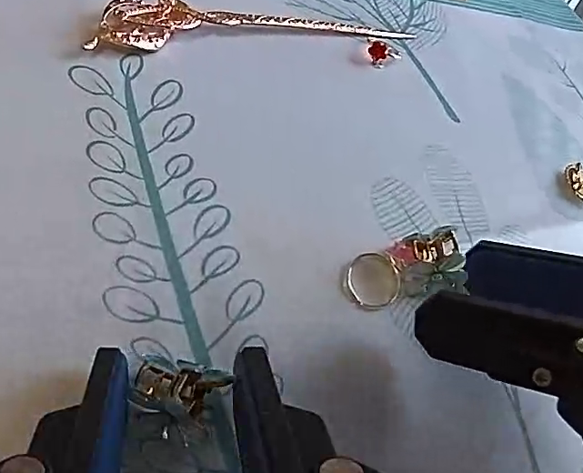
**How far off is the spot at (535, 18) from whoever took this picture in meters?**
0.324 meters

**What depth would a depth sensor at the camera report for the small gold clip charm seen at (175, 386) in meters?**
0.126 meters

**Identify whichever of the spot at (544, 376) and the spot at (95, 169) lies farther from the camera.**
the spot at (95, 169)

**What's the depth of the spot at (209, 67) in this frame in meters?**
0.191 meters

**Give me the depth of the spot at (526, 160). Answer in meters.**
0.230 meters

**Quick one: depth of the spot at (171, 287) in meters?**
0.143 meters

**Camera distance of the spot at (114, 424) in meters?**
0.094 meters

